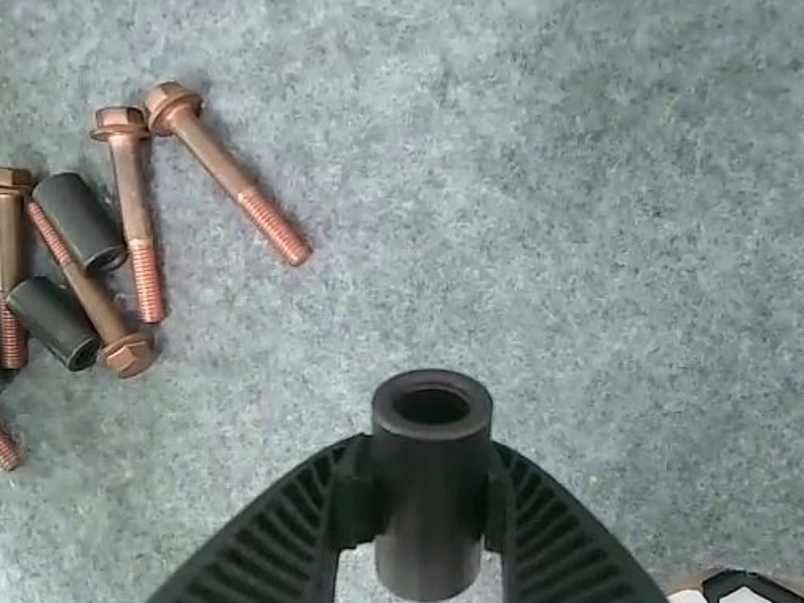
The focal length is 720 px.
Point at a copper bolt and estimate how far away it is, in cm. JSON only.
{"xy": [173, 104], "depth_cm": 24.1}
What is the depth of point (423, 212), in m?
0.24
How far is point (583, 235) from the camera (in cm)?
23.2
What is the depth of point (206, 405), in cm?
26.6
